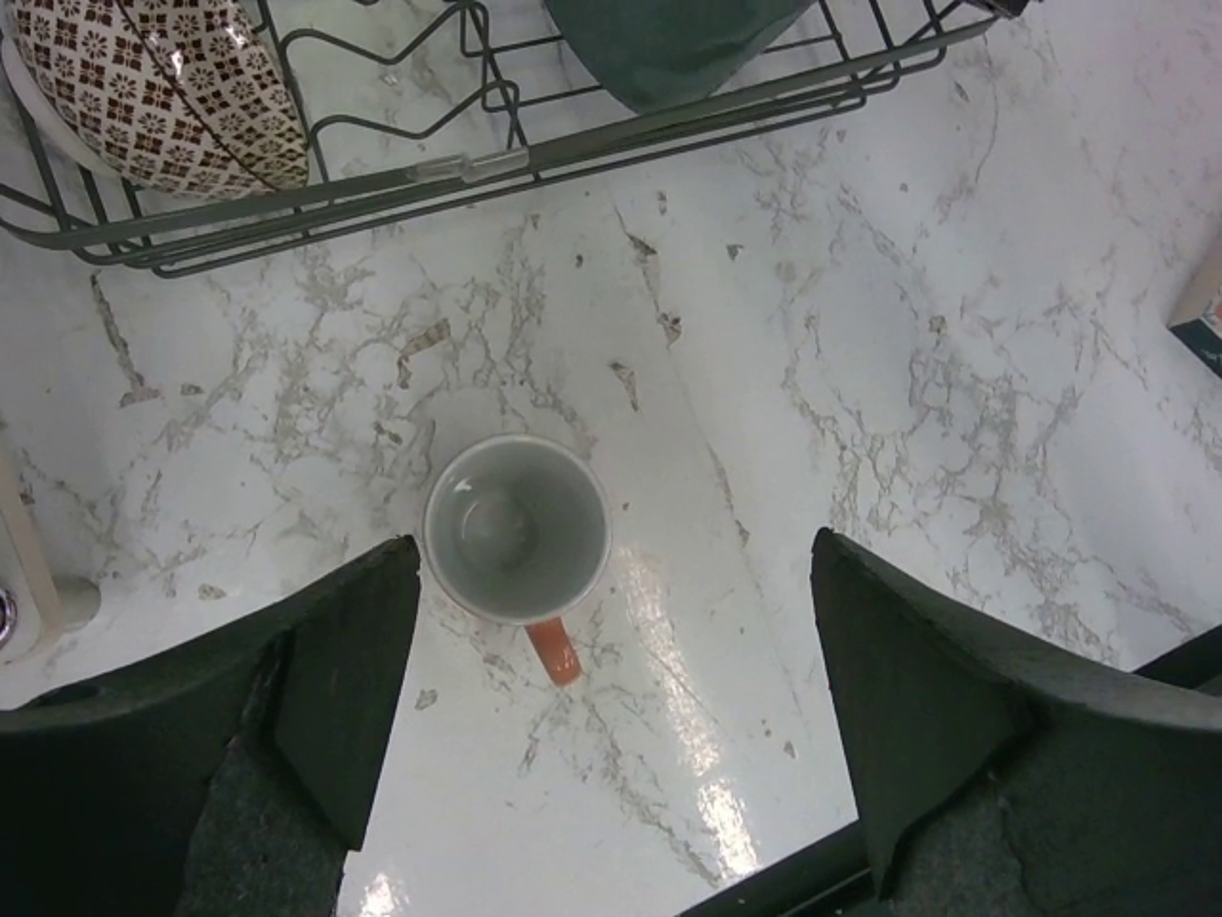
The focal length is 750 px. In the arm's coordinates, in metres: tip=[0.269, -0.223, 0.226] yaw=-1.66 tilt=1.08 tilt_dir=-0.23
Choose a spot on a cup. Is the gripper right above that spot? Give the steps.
Cup: pixel (516, 511)
Spot straight below the gripper: (519, 578)
Error right in the picture ~ 0.001 m
Error up in the picture ~ 0.031 m
Picture right, in the arm's axes = (cos(yaw), sin(yaw)) = (cos(-1.66), sin(-1.66)) = (-0.089, -0.996)
Picture up, in the arm's axes = (-sin(yaw), cos(yaw)) = (0.996, -0.089)
Move = error right * picture right + error up * picture up = 0.001 * (-0.089, -0.996) + 0.031 * (0.996, -0.089) = (0.031, -0.004) m
Target = tip + move = (0.269, -0.223) + (0.031, -0.004) = (0.300, -0.227) m
Distance to move = sqrt(0.031**2 + (-0.004)**2) = 0.031 m
Lined up (within 0.02 m)? 0.031 >= 0.02, so no
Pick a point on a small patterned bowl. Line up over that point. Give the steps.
Small patterned bowl: pixel (172, 90)
Spot straight below the gripper: (519, 578)
Error right in the picture ~ -0.121 m
Error up in the picture ~ 0.148 m
Picture right, in the arm's axes = (cos(yaw), sin(yaw)) = (cos(-1.66), sin(-1.66)) = (-0.089, -0.996)
Picture up, in the arm's axes = (-sin(yaw), cos(yaw)) = (0.996, -0.089)
Move = error right * picture right + error up * picture up = -0.121 * (-0.089, -0.996) + 0.148 * (0.996, -0.089) = (0.158, 0.107) m
Target = tip + move = (0.269, -0.223) + (0.158, 0.107) = (0.427, -0.116) m
Distance to move = sqrt(0.158**2 + 0.107**2) = 0.191 m
Lined up before moving (within 0.02 m)? 0.191 >= 0.02, so no
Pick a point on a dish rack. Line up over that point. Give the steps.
Dish rack: pixel (510, 119)
Spot straight below the gripper: (519, 578)
Error right in the picture ~ -0.006 m
Error up in the picture ~ 0.231 m
Picture right, in the arm's axes = (cos(yaw), sin(yaw)) = (cos(-1.66), sin(-1.66)) = (-0.089, -0.996)
Picture up, in the arm's axes = (-sin(yaw), cos(yaw)) = (0.996, -0.089)
Move = error right * picture right + error up * picture up = -0.006 * (-0.089, -0.996) + 0.231 * (0.996, -0.089) = (0.231, -0.015) m
Target = tip + move = (0.269, -0.223) + (0.231, -0.015) = (0.500, -0.238) m
Distance to move = sqrt(0.231**2 + (-0.015)**2) = 0.231 m
Lined up before moving (within 0.02 m)? 0.231 >= 0.02, so no
